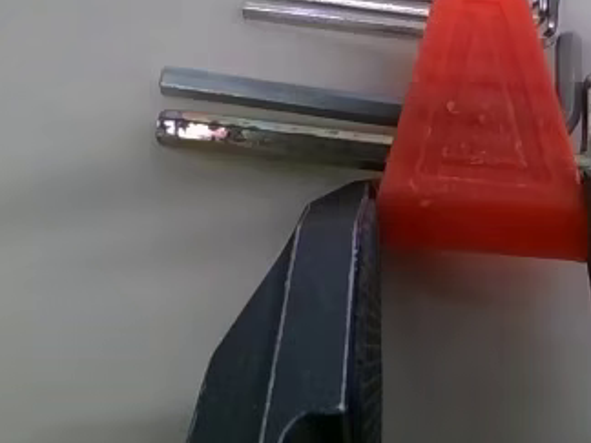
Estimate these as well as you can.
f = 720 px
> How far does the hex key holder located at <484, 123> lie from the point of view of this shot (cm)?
9.5 cm, roughly.
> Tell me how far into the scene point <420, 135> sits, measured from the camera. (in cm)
9.5 cm, roughly.
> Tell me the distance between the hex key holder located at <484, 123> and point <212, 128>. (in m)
Best guess: 0.044 m.
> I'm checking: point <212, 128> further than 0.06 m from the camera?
yes
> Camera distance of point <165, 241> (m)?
0.111 m, roughly.
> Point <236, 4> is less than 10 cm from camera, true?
no
